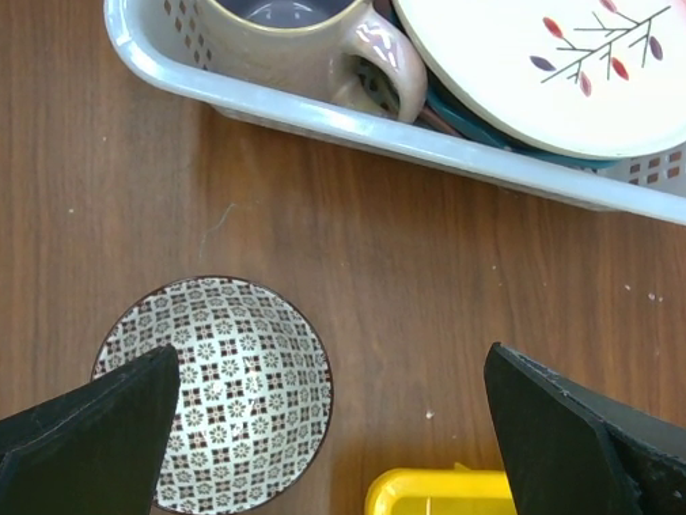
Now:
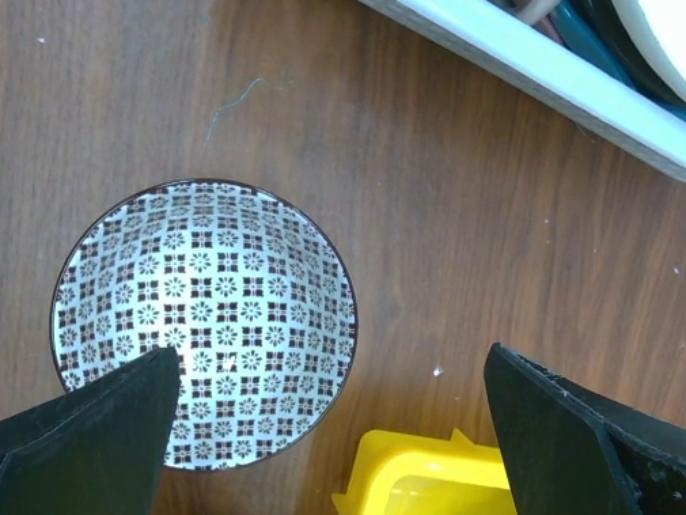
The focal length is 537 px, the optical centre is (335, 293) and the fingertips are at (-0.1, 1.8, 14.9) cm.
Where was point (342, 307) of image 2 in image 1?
[316, 359]
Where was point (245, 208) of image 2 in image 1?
[228, 296]
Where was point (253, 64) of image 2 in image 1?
[226, 195]
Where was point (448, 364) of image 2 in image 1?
[438, 406]
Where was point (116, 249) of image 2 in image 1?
[135, 345]
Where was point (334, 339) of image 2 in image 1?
[317, 387]
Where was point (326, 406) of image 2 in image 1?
[319, 444]
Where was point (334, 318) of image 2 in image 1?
[314, 370]
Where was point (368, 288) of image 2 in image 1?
[351, 351]
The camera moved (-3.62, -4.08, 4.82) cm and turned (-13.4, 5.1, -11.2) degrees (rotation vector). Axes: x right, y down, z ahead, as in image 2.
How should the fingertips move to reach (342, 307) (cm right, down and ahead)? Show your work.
Match in image 1: (316, 359)
Lens distortion: small
With the camera's turn undone = (316, 359) rotated by (13.4, -5.1, 11.2) degrees = (268, 224)
Parallax in y = 224 - 307 = -83 px
Pixels from centre = 224 - 293 = -69 px
Depth = (focal length * move down - pixels from centre * move ahead) / parallax = (537 * (-4.08) - (-69) * 4.82) / (-83) = (-2190.96 - (-332.58)) / (-83) = -1858.38 / (-83) = 22.4 cm
Right of the camera = (x - centre x) * depth / focal length = (342 - 335) * 22.4 / 537 = 0.3 cm
Down from the camera = (y - centre y) * depth / focal length = (307 - 293) * 22.4 / 537 = 0.6 cm
Offset = (right, down, depth) - fingertips = (0.3, 0.6, 22.4) - (-0.1, 1.8, 14.9) = (0.4, -1.2, 7.5) cm
Between the fingers? no
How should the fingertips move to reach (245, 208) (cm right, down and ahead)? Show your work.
Match in image 1: (228, 296)
Lens distortion: small
With the camera's turn undone = (228, 296) rotated by (13.4, -5.1, 11.2) degrees = (187, 140)
Parallax in y = 140 - 208 = -68 px
Pixels from centre = 140 - 293 = -153 px
Depth = (focal length * move down - pixels from centre * move ahead) / parallax = (537 * (-4.08) - (-153) * 4.82) / (-68) = (-2190.96 - (-737.46)) / (-68) = -1453.5 / (-68) = 21.4 cm
Right of the camera = (x - centre x) * depth / focal length = (245 - 335) * 21.4 / 537 = -3.6 cm
Down from the camera = (y - centre y) * depth / focal length = (208 - 293) * 21.4 / 537 = -3.4 cm
Offset = (right, down, depth) - fingertips = (-3.6, -3.4, 21.4) - (-0.1, 1.8, 14.9) = (-3.5, -5.2, 6.5) cm
Between the fingers? no
